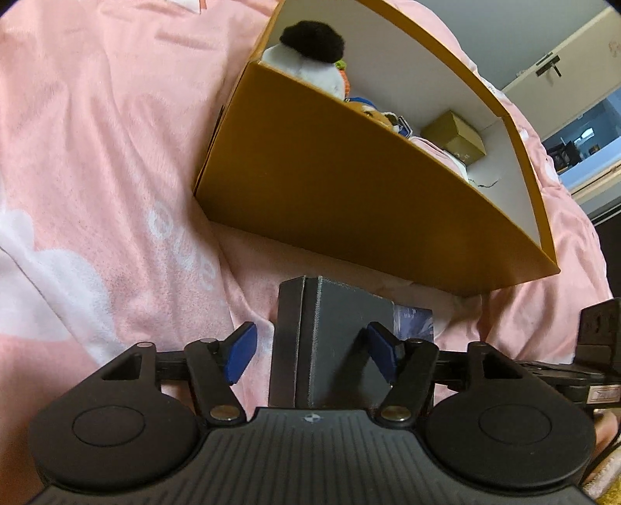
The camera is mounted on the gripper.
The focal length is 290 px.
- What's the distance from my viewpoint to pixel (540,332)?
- 0.226 m
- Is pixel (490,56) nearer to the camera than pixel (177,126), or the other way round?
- pixel (177,126)
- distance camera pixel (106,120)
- 0.109 m
